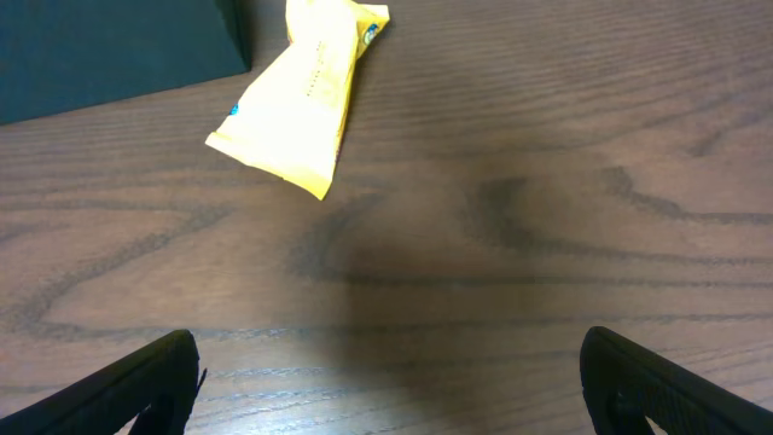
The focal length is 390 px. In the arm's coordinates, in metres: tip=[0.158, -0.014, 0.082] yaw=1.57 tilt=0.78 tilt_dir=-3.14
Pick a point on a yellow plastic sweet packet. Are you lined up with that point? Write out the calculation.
Yellow plastic sweet packet: at (280, 132)
Spot straight below the gripper: (384, 360)
Gap right in the picture: about -0.055 m
Gap up in the picture: about 0.110 m
Picture right, in the arm's axes = (cos(yaw), sin(yaw)) = (cos(1.57), sin(1.57)) = (0.001, 1.000)
Picture up, in the arm's axes = (-sin(yaw), cos(yaw)) = (-1.000, 0.001)
Move = gap right * picture right + gap up * picture up = -0.055 * (0.001, 1.000) + 0.110 * (-1.000, 0.001) = (-0.110, -0.055) m
Goal = tip + move = (0.158, -0.014) + (-0.110, -0.055) = (0.048, -0.069) m
Length of the move = sqrt((-0.110)^2 + (-0.055)^2) = 0.123 m
Lined up (within 0.02 m)? 0.123 >= 0.02, so no
